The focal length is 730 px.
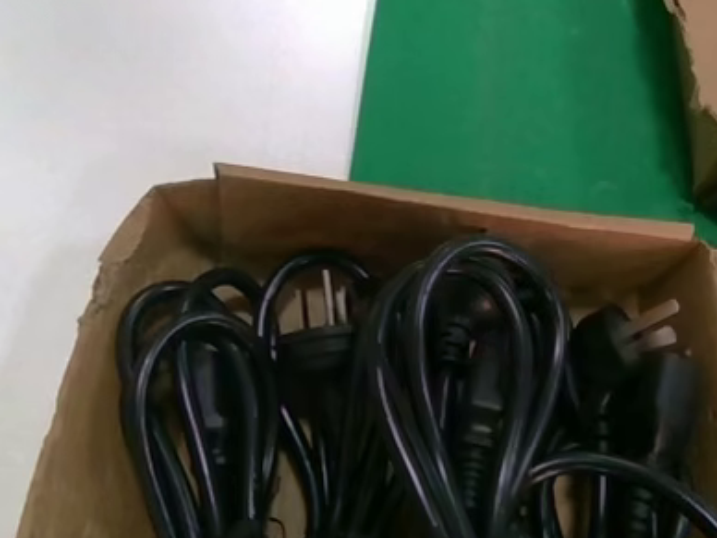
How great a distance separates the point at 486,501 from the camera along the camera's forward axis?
7.54 inches

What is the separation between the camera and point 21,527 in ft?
0.688

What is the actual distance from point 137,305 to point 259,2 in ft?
0.584

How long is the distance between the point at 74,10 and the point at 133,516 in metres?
0.228

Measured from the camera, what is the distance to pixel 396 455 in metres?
0.190

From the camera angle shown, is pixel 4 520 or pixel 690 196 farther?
pixel 690 196

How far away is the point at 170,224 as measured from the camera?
26.9 centimetres

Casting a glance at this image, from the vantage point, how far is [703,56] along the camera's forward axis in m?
0.369

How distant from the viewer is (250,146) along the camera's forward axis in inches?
12.64

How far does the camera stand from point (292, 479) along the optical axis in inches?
10.11

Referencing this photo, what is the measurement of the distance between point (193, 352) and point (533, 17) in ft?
0.815

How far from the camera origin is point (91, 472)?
0.233m

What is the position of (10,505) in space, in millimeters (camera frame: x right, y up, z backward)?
(-113, -78, -254)

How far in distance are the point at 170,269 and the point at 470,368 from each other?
12.3 cm

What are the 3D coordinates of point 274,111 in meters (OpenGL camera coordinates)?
(-0.037, 0.071, -0.330)

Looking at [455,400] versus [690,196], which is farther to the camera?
[690,196]
